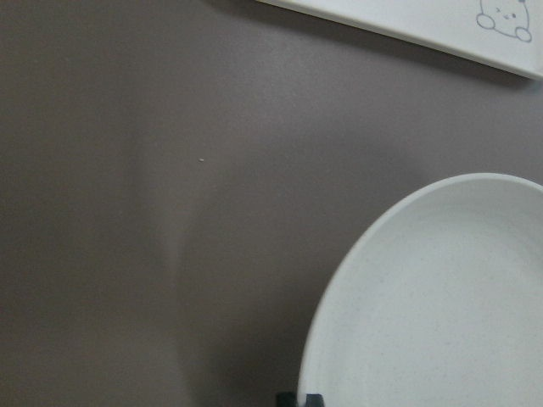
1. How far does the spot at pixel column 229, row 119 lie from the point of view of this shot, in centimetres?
Approximately 22.0 centimetres.
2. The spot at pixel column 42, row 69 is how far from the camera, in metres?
Approximately 0.190 metres.
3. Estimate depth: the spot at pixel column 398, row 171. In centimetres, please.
Approximately 25.6 centimetres.
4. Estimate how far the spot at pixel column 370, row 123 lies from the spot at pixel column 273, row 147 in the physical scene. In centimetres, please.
Approximately 7.0 centimetres.
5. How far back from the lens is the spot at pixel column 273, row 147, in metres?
Approximately 0.227 metres.
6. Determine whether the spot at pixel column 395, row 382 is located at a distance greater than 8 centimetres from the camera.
Yes.
